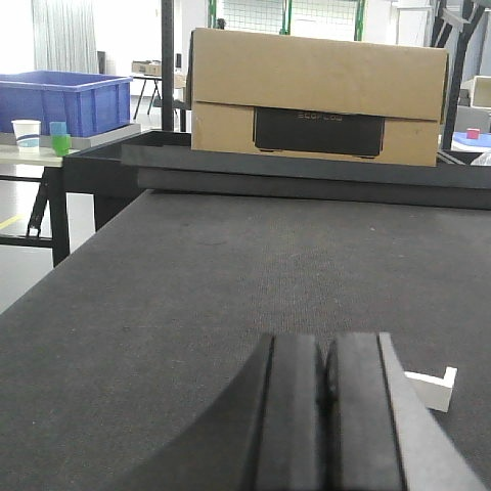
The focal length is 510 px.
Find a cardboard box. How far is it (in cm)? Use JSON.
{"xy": [287, 96], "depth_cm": 90.9}
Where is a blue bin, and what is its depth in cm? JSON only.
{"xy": [92, 101], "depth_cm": 148.2}
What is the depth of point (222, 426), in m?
0.081
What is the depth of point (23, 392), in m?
0.367
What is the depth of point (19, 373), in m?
0.388
